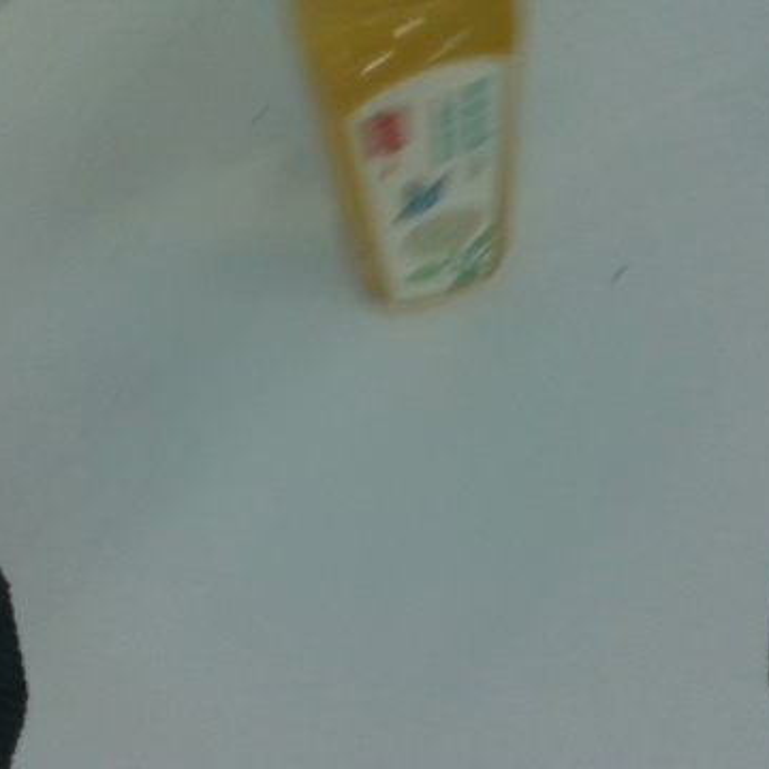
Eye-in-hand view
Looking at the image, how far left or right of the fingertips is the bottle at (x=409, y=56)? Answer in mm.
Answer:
right 11 millimetres
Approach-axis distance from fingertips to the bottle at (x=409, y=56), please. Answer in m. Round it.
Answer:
~0.18 metres
